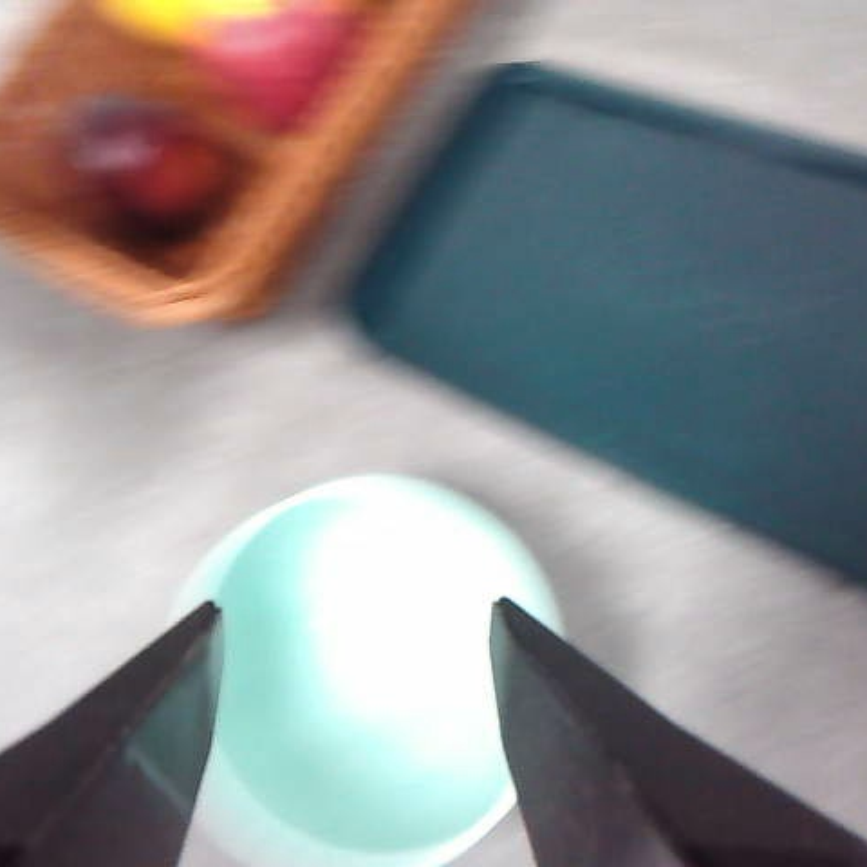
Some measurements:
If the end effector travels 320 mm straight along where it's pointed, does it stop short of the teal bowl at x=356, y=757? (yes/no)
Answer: no
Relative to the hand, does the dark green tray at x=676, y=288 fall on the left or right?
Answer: right
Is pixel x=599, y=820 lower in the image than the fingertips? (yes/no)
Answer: yes
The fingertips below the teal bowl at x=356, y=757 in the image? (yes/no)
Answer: no
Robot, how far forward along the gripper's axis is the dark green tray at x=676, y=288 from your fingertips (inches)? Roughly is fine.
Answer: 8 in
